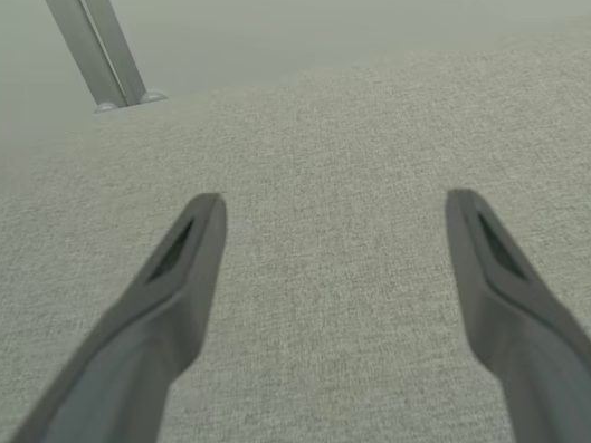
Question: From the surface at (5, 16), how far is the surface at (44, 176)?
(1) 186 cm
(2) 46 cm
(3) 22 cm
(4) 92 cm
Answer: 2

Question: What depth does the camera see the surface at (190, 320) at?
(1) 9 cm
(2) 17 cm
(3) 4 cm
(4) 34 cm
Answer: 1

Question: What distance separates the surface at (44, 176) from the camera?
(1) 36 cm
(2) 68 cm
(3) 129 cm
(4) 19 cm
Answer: 1

